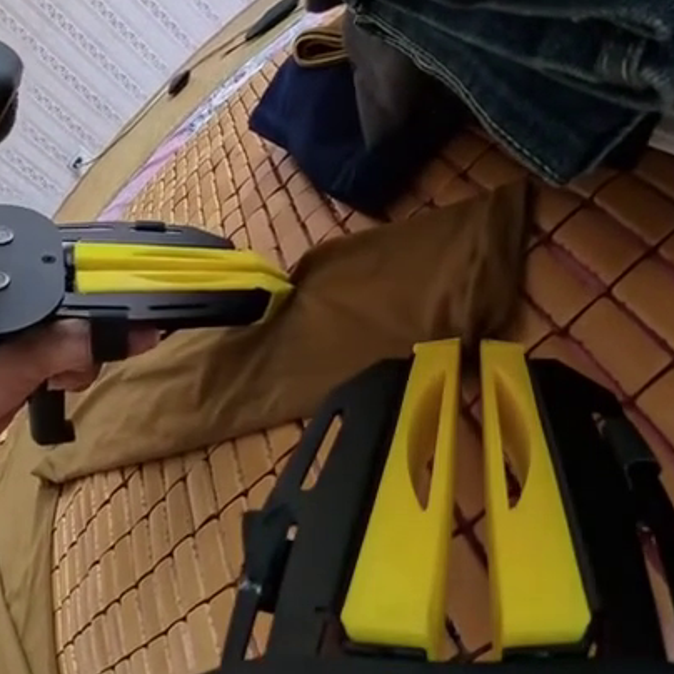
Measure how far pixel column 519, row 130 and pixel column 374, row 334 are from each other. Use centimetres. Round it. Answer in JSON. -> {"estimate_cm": 15}
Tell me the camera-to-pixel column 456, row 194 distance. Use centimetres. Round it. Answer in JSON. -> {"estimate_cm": 26}
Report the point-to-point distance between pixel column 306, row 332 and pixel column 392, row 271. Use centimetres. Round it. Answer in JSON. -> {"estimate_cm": 7}
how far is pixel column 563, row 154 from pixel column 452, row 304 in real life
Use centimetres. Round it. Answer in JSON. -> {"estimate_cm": 11}
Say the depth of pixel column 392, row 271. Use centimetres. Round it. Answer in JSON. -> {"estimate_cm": 27}
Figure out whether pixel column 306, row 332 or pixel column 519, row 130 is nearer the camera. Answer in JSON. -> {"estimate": "pixel column 519, row 130"}
